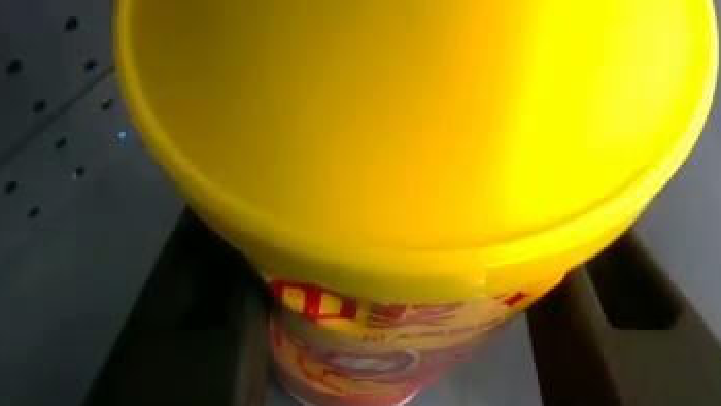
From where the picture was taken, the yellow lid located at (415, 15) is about 7 centimetres away.
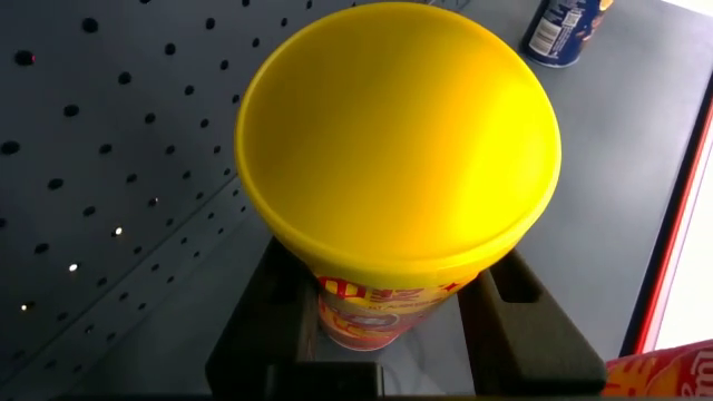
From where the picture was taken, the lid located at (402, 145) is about 7 centimetres away.
